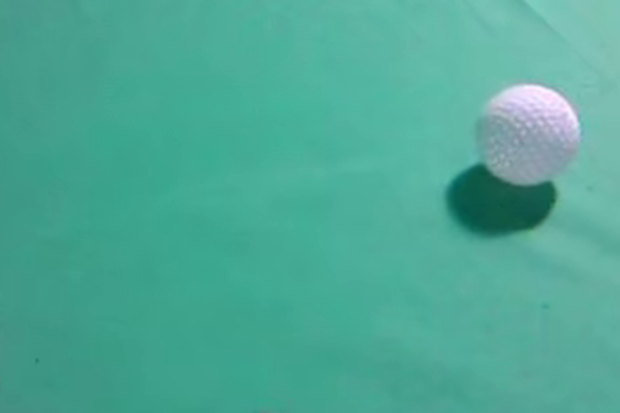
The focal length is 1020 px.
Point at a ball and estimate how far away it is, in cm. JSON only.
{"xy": [527, 135], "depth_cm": 39.2}
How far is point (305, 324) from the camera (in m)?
0.363
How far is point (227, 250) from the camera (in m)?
0.394
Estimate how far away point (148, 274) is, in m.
0.385
